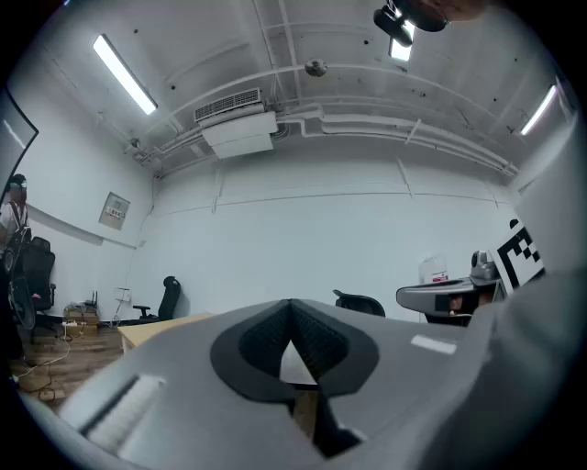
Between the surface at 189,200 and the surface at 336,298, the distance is 2.54 metres.
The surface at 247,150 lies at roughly 1.74 metres from the camera.
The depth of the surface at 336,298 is 1.26 metres.
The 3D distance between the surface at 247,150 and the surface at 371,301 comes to 2.15 metres.
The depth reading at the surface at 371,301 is 0.53 metres.
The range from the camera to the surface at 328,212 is 1.55 metres.
